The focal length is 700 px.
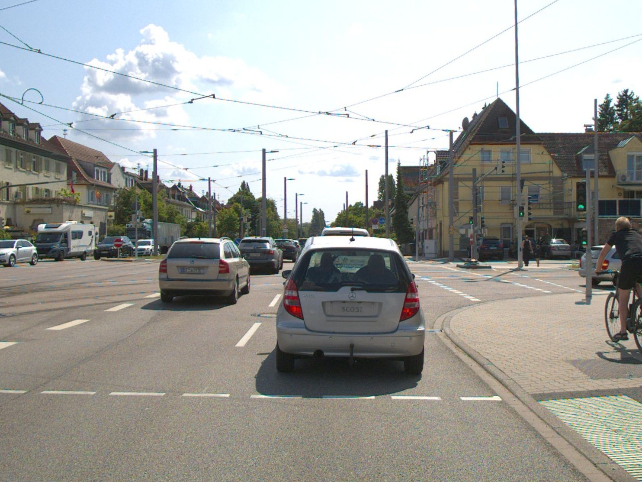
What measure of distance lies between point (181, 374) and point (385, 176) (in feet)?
182

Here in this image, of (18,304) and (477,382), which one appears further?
(18,304)

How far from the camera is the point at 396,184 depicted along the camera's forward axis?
7781cm

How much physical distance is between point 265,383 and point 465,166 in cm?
5098

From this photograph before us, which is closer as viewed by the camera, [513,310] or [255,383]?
[255,383]

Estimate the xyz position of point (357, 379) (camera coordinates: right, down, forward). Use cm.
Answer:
(42, 149, 792)

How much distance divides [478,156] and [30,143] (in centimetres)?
4462

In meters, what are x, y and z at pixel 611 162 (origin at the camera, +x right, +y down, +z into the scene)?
(23.97, -6.16, 56.63)

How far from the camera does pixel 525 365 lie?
8.63 m

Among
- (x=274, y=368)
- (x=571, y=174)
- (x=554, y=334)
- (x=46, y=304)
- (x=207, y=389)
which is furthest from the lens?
(x=571, y=174)

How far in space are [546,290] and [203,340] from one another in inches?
555

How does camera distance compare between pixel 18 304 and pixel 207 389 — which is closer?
pixel 207 389

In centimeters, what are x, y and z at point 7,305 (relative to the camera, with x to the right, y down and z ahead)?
(-704, 137, 1610)

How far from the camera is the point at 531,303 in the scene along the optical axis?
17.2 metres

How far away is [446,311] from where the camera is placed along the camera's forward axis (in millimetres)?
15858

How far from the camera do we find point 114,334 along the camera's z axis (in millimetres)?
11335

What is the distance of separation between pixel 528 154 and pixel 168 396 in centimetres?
5360

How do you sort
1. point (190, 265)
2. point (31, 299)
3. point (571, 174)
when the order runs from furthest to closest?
point (571, 174)
point (31, 299)
point (190, 265)

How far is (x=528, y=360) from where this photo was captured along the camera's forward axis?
8925 mm

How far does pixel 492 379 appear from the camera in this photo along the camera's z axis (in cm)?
802

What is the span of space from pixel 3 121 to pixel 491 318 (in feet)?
212

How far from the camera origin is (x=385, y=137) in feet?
205

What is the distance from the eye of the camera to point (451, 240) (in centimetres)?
5149
